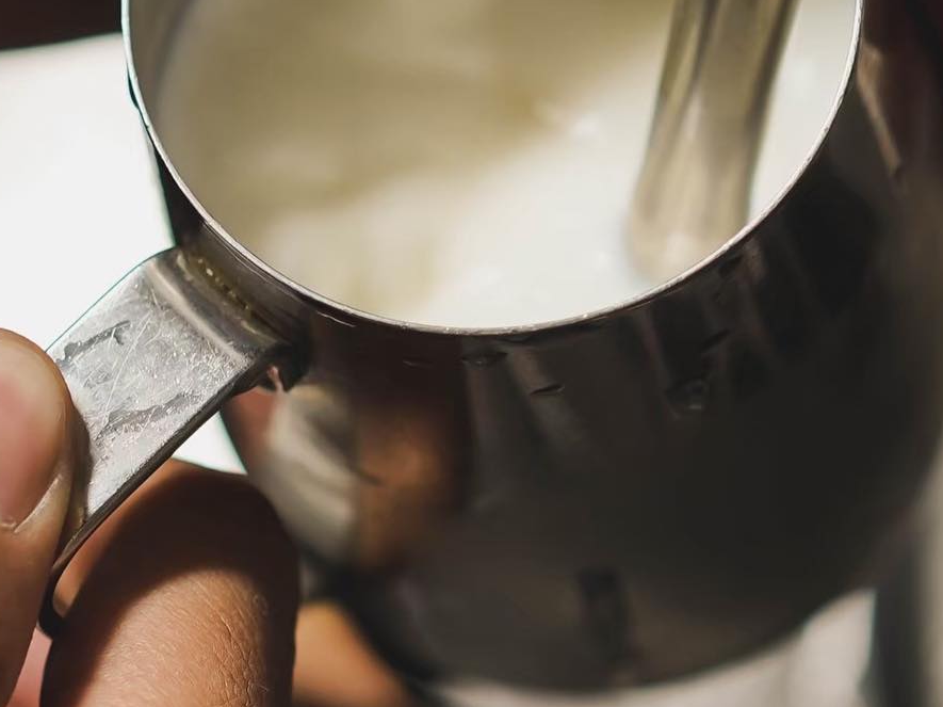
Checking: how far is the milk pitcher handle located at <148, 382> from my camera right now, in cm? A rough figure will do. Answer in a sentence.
From the viewpoint of this photo, the milk pitcher handle located at <148, 382> is 26 cm away.
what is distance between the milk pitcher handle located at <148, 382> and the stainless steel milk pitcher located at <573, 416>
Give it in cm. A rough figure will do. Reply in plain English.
Straight-line distance, the milk pitcher handle located at <148, 382> to the stainless steel milk pitcher located at <573, 416>: 4 cm.
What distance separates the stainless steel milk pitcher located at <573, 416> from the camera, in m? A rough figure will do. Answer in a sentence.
The distance from the camera to the stainless steel milk pitcher located at <573, 416> is 0.26 m.
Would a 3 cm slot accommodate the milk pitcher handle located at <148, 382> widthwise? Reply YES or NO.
YES
